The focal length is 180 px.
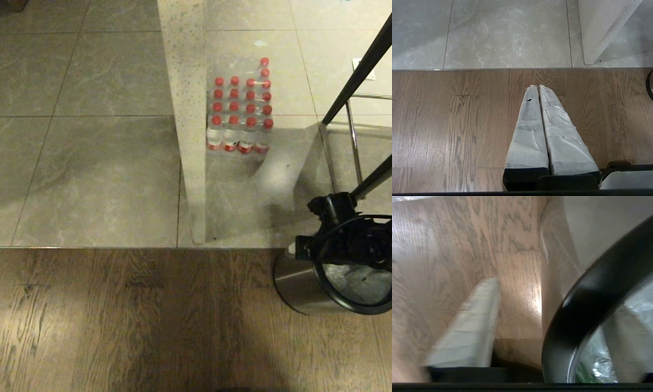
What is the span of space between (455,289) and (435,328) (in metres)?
0.18

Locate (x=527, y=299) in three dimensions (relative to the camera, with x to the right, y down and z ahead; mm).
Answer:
(14, 15, 474)

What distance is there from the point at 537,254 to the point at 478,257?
14.3 centimetres

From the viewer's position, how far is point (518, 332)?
534 mm

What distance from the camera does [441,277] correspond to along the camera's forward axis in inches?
18.55

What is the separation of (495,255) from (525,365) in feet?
1.30

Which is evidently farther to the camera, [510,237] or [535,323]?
[535,323]

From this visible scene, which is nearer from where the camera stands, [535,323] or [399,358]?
[535,323]

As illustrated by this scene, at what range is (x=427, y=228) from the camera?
1.343ft

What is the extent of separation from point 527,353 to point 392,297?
444 millimetres

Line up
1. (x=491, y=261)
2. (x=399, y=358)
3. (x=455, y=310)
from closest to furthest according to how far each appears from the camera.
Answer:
(x=491, y=261) → (x=455, y=310) → (x=399, y=358)

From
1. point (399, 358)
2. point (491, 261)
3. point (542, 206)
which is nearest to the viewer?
point (542, 206)

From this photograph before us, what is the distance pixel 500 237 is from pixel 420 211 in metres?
0.18

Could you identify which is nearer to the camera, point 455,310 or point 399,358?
point 455,310

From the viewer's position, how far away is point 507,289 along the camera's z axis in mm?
466

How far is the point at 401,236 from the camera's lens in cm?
42.6

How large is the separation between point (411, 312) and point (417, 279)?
128mm

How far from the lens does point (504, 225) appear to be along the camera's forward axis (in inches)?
15.23

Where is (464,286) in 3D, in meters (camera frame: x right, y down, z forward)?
(-0.155, -0.020, 0.477)

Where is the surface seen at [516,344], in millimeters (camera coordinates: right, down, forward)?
(-18, 162, 563)

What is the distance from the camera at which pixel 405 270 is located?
0.47 meters

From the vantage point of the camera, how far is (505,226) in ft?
1.27

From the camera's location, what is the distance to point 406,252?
1.464 feet
